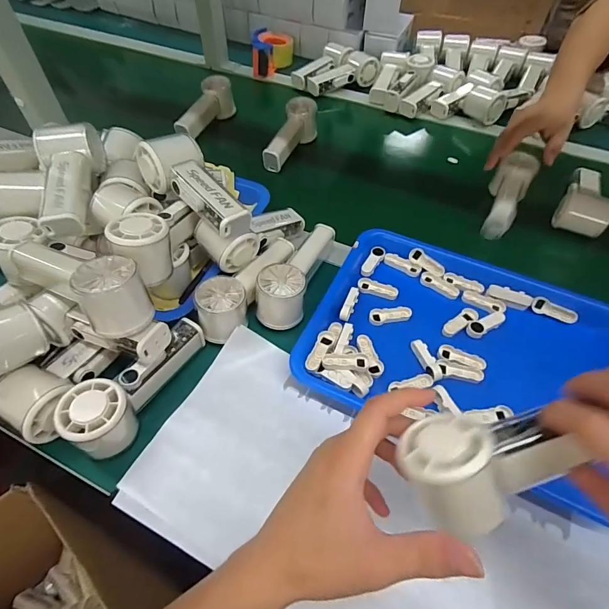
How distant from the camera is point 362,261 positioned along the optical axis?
1.636 ft

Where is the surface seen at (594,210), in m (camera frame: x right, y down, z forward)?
(0.397, -0.128, 0.517)

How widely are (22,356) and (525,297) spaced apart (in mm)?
559

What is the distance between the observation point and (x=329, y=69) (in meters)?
0.804

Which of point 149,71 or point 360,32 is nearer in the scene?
point 360,32

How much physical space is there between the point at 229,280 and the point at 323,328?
0.392 feet

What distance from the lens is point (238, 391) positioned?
402 mm

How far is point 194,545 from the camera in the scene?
31.7 centimetres

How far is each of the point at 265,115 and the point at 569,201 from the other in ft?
2.067

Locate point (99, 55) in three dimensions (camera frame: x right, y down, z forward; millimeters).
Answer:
(-631, -766, 1163)

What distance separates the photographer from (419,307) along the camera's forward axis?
18.09 inches

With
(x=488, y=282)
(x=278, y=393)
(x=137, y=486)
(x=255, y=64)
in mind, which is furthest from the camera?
(x=255, y=64)

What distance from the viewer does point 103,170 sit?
46.8 cm

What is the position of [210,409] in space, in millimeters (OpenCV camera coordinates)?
(-97, 108, 391)

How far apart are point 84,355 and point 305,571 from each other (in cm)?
30.6

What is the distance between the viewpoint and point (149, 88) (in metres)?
1.290

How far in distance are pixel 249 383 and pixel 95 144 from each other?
1.118 ft

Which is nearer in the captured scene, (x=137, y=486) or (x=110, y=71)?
(x=137, y=486)

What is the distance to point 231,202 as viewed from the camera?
405 mm

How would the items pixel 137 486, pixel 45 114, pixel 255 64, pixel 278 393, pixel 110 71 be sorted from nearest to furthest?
pixel 137 486 < pixel 278 393 < pixel 45 114 < pixel 255 64 < pixel 110 71

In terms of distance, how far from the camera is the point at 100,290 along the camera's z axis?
323 mm

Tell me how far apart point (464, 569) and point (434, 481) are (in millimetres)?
49

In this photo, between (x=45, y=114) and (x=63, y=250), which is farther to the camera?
(x=45, y=114)
